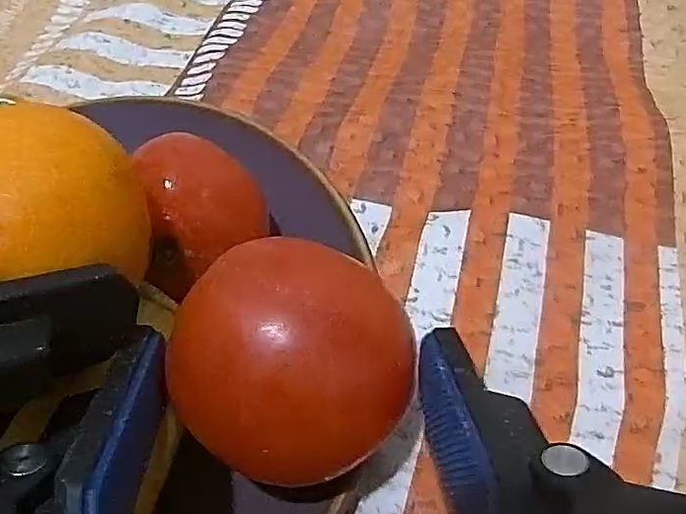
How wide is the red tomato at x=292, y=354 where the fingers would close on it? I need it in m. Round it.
approximately 0.04 metres
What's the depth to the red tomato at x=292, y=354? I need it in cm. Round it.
approximately 10 centimetres
